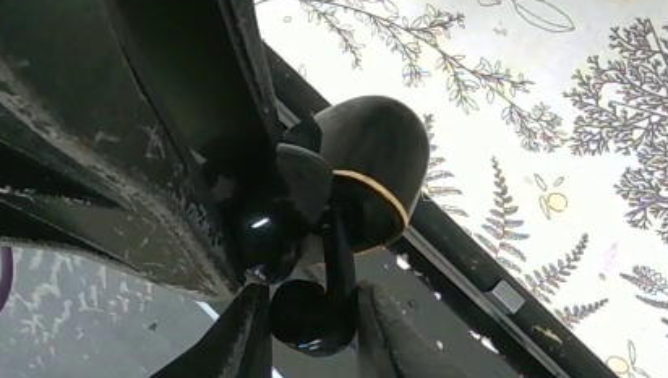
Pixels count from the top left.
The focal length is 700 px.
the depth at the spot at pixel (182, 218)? 10.4 cm
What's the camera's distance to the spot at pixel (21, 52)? 6.1 cm
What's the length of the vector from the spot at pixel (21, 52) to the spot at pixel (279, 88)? 24.0 cm
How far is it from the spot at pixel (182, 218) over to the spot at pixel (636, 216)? 18.9 cm
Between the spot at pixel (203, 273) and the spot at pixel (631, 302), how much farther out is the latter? 13.7 cm
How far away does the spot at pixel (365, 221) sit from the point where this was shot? 13.8 cm
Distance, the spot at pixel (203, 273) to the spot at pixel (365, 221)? 3.4 cm
